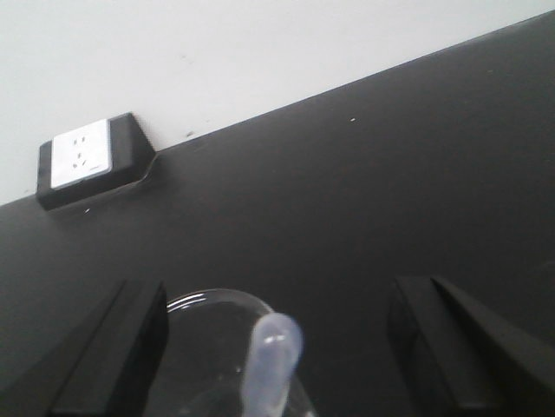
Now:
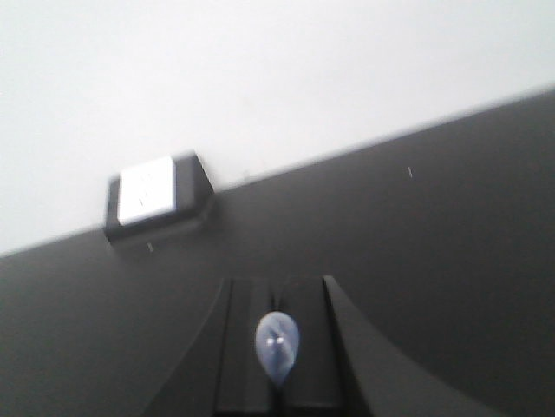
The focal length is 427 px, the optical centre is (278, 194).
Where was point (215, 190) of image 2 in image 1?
[156, 148]
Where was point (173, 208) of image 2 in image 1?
[109, 170]
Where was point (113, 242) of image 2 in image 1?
[47, 208]
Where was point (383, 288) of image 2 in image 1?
[324, 233]
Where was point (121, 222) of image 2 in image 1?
[54, 188]
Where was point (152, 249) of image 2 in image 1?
[89, 213]
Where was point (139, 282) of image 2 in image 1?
[74, 248]
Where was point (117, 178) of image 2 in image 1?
[48, 143]
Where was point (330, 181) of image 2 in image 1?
[275, 132]
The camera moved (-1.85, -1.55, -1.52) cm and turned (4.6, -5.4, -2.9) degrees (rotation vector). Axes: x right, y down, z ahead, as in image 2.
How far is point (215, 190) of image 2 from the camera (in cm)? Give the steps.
Match in image 1: (156, 148)
Lens distortion: small
Corrected for the turn = (156, 148) rotated by (-4.6, 5.4, 2.9) degrees = (201, 178)
Shift in x = 201 - 215 = -14 px
Pixels from centre = 201 - 278 = -77 px
Depth = (focal length * move right - pixels from centre * move ahead) / shift = (427 * (-1.85) - (-77) * (-1.52)) / (-14) = (-789.95 - 117.04) / (-14) = -906.99 / (-14) = 64.8 cm
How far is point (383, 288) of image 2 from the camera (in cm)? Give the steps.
Match in image 1: (324, 233)
Lens distortion: small
Corrected for the turn = (324, 233) rotated by (-4.6, 5.4, 2.9) degrees = (363, 272)
Shift in x = 363 - 383 = -20 px
Pixels from centre = 363 - 278 = 85 px
Depth = (focal length * move right - pixels from centre * move ahead) / shift = (427 * (-1.85) - 85 * (-1.52)) / (-20) = (-789.95 - (-129.2)) / (-20) = -660.75 / (-20) = 33.0 cm
